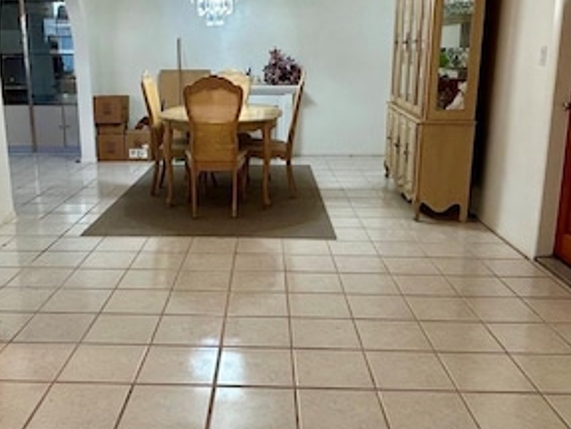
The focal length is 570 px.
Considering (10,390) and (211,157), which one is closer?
(10,390)

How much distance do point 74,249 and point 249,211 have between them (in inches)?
55.2

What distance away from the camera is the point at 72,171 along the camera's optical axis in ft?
19.3

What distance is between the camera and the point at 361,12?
655cm

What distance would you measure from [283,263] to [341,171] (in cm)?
280

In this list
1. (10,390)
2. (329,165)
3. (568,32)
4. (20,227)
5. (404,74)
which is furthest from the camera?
(329,165)

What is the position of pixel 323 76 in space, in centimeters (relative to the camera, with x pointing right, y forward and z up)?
(42, 673, 164)

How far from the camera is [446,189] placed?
170 inches

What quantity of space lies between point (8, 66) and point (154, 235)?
15.2ft

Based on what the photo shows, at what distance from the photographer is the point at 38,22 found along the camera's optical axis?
701 centimetres

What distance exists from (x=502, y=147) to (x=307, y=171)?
7.46ft

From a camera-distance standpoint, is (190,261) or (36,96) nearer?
(190,261)

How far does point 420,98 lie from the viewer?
13.8 feet

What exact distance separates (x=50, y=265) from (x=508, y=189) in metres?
2.97

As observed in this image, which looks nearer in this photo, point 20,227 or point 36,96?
point 20,227

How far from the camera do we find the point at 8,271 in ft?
10.4

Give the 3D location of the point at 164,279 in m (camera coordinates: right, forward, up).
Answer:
(-0.67, 3.10, -0.35)

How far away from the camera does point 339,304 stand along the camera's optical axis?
2852mm

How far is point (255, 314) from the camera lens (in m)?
2.72

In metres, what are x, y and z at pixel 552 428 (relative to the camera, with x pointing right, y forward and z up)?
(0.87, 2.00, -0.70)

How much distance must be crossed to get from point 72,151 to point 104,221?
339 cm

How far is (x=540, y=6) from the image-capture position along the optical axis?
349 centimetres

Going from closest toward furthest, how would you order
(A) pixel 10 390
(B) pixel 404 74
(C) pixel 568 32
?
1. (A) pixel 10 390
2. (C) pixel 568 32
3. (B) pixel 404 74
